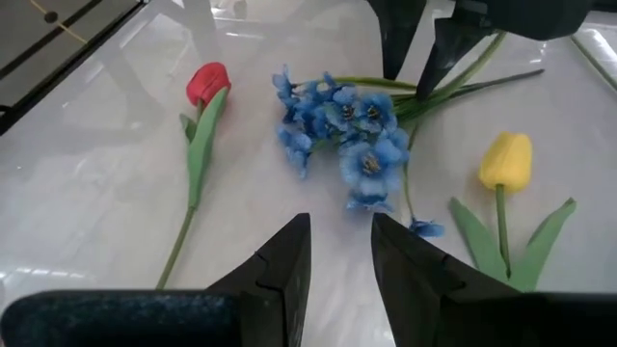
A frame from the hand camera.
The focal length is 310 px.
**Side offset from my fingertips to the long leaf at pixel column 200, row 147?**
9.9 centimetres to the left

**does the thin stem at pixel column 172, row 258 fall within 6.5 centimetres of gripper tips
(yes/no)**
No

**How much approach distance remains between the fingertips and the yellow bloom at pixel column 506, row 162?**
11.4 centimetres

**How much reach is still needed along the approach axis to get level with the long leaf at pixel column 200, row 147?**
13.9 centimetres

**How far left/right must the TCP travel to sit in line with the green leaf at pixel column 480, row 242?**
10.4 centimetres to the right

**hmm, the yellow bloom at pixel column 506, row 162... left of my hand or right?**
Right

**how far forward along the gripper's pointing direction is the green leaf at pixel column 480, row 242 relative to the finger tips**
8.5 centimetres

